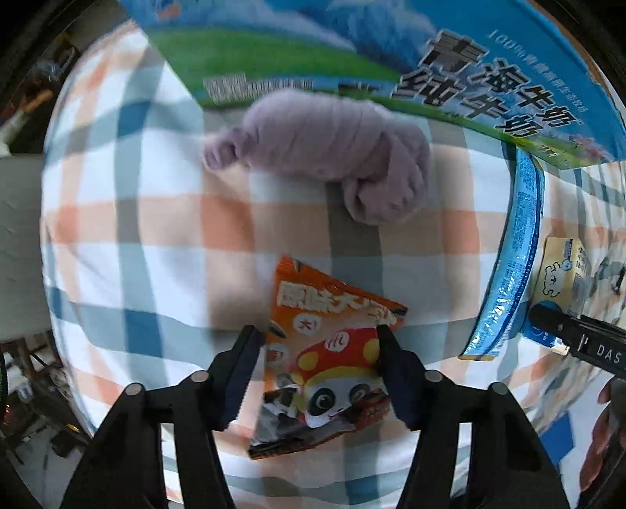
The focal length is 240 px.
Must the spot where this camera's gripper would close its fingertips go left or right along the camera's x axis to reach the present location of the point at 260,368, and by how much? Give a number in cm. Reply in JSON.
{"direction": "left", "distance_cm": 3.0}

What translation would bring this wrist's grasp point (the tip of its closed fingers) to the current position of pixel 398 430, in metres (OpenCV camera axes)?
(0.061, 0.085, 0.006)

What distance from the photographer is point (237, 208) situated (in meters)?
0.119

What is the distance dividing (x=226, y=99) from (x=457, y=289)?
6.80 inches

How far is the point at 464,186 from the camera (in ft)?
0.407

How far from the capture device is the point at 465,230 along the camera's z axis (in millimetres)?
127

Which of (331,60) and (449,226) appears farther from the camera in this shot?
(449,226)

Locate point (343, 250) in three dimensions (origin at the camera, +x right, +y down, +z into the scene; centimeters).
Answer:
(1.5, -0.7, 12.4)

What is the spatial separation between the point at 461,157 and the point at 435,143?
21 mm

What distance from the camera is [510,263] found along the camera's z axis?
12.3cm

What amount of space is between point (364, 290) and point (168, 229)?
112mm

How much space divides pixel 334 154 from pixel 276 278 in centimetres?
6.5

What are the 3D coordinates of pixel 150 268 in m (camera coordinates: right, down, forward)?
(-0.095, 0.002, 0.116)

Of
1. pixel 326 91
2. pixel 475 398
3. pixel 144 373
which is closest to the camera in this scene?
pixel 475 398

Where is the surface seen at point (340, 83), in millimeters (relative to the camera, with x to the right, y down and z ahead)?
(13, -86, 90)

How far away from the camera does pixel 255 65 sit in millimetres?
71

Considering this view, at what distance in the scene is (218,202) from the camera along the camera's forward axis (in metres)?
0.118

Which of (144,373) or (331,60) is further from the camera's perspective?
(144,373)

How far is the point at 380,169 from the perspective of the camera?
0.099m

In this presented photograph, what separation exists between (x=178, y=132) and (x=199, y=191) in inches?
1.70

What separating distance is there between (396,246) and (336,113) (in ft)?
0.246

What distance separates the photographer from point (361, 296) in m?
0.120

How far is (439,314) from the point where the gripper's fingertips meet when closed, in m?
0.077

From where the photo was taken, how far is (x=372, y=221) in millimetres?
118

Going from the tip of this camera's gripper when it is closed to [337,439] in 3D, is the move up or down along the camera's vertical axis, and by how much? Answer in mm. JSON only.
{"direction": "down", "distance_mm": 84}

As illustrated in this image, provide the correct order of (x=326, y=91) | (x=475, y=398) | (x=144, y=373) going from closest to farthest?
(x=475, y=398), (x=326, y=91), (x=144, y=373)
